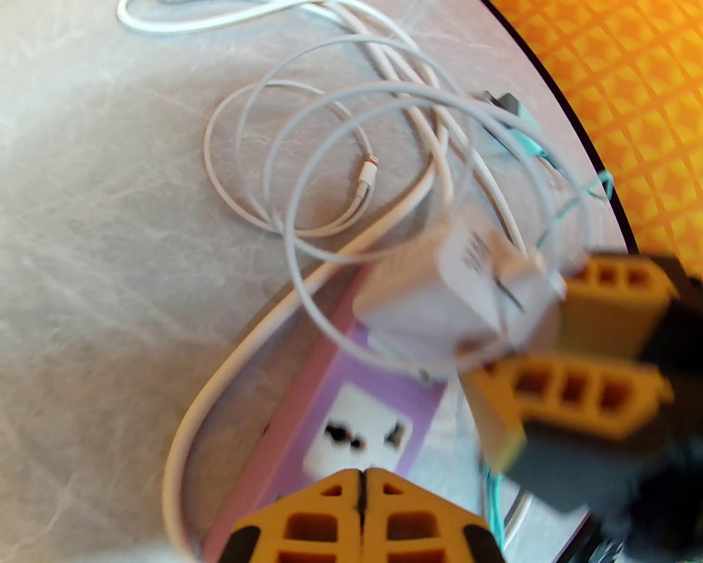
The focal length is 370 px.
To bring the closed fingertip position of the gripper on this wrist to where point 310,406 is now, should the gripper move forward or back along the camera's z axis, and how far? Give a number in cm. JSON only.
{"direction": "forward", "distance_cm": 2.6}

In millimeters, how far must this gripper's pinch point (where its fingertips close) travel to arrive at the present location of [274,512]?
29

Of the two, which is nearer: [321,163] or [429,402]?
[429,402]

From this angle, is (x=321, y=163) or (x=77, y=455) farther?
(x=321, y=163)

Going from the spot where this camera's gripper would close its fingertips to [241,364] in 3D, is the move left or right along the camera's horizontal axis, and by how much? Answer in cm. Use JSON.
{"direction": "left", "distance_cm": 3.7}

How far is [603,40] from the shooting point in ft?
1.05

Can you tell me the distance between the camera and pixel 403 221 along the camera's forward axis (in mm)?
191

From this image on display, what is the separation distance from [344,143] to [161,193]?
99 millimetres

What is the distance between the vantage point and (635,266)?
9.3cm

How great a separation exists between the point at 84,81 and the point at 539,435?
0.24 m

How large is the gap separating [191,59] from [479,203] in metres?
0.20

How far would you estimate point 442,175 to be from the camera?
208 mm

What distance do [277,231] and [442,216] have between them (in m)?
0.10

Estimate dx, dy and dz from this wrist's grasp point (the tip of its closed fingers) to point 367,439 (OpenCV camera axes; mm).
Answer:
(11, 5, 30)

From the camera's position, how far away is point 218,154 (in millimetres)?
152

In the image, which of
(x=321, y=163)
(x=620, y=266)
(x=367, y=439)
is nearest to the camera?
(x=620, y=266)

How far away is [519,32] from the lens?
16.71 inches

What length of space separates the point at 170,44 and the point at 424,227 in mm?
184

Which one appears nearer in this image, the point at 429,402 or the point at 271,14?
the point at 429,402

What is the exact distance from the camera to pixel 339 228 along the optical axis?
171 mm

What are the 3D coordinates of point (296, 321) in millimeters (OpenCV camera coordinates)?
(-23, 11, 153)

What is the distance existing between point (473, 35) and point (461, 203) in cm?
25.7

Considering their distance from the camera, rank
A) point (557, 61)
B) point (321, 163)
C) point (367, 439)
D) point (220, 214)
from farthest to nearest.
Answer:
point (557, 61)
point (321, 163)
point (220, 214)
point (367, 439)

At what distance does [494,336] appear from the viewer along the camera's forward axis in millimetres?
92

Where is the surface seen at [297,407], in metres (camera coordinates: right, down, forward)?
(-0.019, 0.039, 0.124)

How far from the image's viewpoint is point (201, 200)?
0.474ft

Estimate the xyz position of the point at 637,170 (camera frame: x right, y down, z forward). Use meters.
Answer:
(0.406, -0.176, 0.372)
